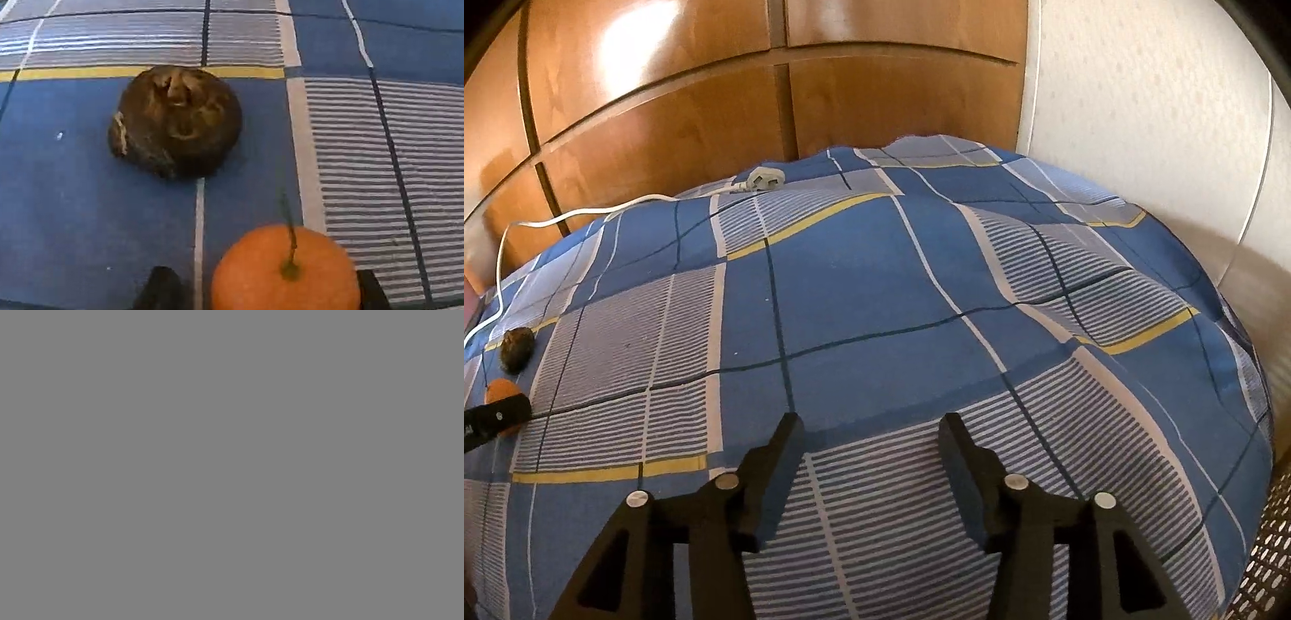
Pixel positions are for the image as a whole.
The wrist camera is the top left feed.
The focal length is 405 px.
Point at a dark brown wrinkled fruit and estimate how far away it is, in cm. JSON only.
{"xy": [176, 130], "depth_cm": 13.2}
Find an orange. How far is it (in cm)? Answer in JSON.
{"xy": [287, 299], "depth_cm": 9.2}
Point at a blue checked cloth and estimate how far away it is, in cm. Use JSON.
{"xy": [463, 174], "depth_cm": 15.5}
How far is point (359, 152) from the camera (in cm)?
15.8
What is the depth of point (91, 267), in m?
0.12
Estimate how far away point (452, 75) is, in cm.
19.0
